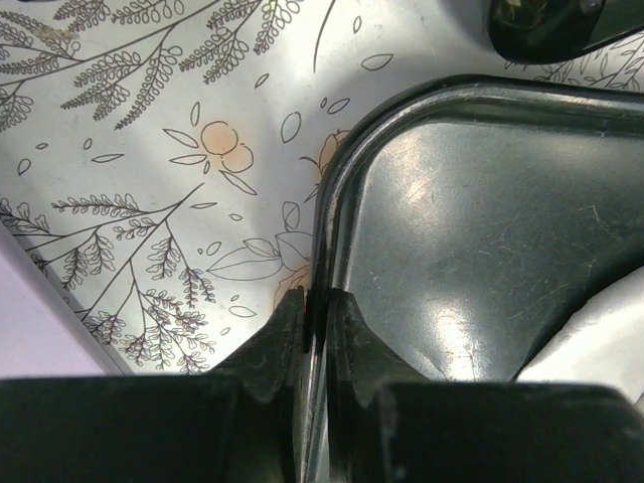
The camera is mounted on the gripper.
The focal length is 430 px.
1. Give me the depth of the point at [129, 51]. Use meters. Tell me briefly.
The distance from the camera to the point at [129, 51] is 0.115 meters.
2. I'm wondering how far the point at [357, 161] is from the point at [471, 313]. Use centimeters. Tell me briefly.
The estimated distance from the point at [357, 161] to the point at [471, 313] is 8.2 centimeters.
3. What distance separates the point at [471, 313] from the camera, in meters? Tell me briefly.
Along the camera's viewing axis, the point at [471, 313] is 0.171 meters out.
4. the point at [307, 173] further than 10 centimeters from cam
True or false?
true
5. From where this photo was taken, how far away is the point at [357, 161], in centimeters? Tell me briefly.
The estimated depth of the point at [357, 161] from the camera is 13.2 centimeters.
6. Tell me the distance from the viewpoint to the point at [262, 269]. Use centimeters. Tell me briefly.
The point at [262, 269] has a depth from the camera of 15.3 centimeters.
